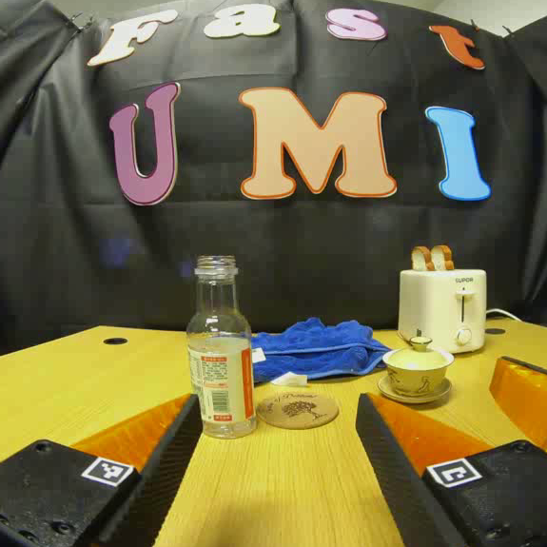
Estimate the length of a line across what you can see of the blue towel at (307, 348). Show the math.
Physical size ≈ 19.2 cm
Edges: (263, 352), (382, 343)
Size in the image = √((382 - 263)² + (352 - 343)²) = 119 px
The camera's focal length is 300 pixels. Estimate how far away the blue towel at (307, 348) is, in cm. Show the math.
Distance from the camera = focal length × physical size / size in the image = 300 × 19.2 / 119 = 48.4 cm
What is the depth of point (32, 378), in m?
0.340
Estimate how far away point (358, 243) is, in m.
0.658
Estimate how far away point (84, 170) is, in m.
0.656
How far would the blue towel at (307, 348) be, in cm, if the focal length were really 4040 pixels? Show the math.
Distance from the camera = focal length × physical size / size in the image = 4040 × 19.2 / 119 = 651.8 cm
